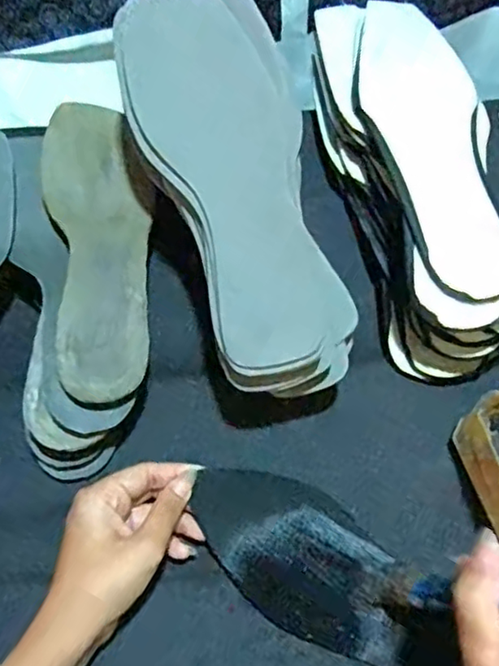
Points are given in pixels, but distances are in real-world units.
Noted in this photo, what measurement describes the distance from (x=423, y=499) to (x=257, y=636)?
0.433ft

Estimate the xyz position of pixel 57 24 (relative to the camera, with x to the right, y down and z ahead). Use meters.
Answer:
(-0.198, -0.318, 0.631)

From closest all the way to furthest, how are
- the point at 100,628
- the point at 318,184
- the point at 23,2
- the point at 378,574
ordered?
the point at 100,628 → the point at 378,574 → the point at 318,184 → the point at 23,2

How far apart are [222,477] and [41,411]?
0.120 metres

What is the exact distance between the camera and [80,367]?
1.228ft

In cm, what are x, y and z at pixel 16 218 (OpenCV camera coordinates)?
(-16.8, -8.3, 44.3)

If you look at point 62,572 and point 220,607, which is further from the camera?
point 220,607

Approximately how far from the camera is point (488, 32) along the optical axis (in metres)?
0.655

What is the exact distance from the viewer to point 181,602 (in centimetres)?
36.8

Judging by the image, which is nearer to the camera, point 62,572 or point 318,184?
point 62,572

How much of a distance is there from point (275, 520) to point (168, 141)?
0.819 feet

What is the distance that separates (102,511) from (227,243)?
175 mm

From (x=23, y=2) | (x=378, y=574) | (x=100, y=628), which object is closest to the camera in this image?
(x=100, y=628)

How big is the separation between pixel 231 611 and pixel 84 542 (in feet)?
0.326

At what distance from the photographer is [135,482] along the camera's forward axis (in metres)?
0.368

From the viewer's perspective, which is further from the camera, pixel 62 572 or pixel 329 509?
pixel 329 509

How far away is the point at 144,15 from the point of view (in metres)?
0.372

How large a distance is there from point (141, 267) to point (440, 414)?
22.7cm

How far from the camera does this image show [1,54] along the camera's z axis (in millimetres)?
614

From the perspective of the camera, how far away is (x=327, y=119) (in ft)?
1.561

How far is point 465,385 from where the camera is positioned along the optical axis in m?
0.421

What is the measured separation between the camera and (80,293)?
15.49 inches

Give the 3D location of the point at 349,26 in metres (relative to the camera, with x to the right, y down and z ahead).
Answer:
(0.081, -0.246, 0.485)
